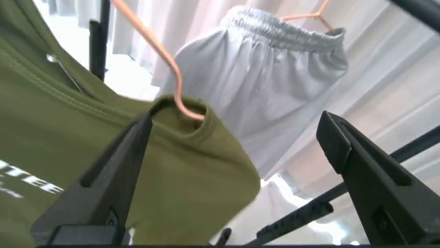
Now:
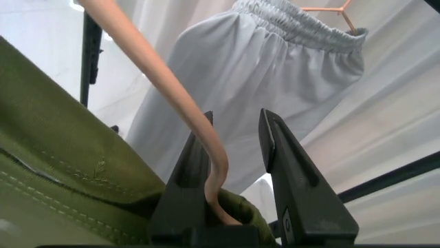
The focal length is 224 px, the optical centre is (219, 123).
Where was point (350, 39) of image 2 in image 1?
[329, 39]
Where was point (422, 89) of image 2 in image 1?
[416, 79]
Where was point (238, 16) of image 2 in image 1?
[226, 31]
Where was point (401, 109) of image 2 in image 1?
[398, 100]
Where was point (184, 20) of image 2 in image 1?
[182, 34]
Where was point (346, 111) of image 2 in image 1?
[346, 106]
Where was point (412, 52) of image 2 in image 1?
[401, 44]
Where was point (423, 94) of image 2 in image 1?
[417, 83]
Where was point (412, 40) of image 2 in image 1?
[400, 33]
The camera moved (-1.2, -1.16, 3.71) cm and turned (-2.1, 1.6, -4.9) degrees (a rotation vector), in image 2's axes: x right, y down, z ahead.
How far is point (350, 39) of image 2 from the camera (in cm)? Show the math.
In image 1: (329, 39)
Lens distortion: small
Without the rotation = (329, 39) rotated by (2.1, -1.6, 4.9) degrees = (330, 40)
Shift in x = 330 - 350 = -20 px
Pixels from centre = 330 - 219 = 111 px
Depth = (focal length * move right - pixels from centre * move ahead) / shift = (224 * (-1.2) - 111 * 3.71) / (-20) = (-268.8 - 411.81) / (-20) = -680.61 / (-20) = 34.0 cm
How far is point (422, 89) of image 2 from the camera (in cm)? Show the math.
In image 1: (416, 79)
Lens distortion: small
Without the rotation = (416, 79) rotated by (2.1, -1.6, 4.9) degrees = (410, 88)
Shift in x = 410 - 422 = -12 px
Pixels from centre = 410 - 219 = 191 px
Depth = (focal length * move right - pixels from centre * move ahead) / shift = (224 * (-1.2) - 191 * 3.71) / (-12) = (-268.8 - 708.61) / (-12) = -977.41 / (-12) = 81.5 cm
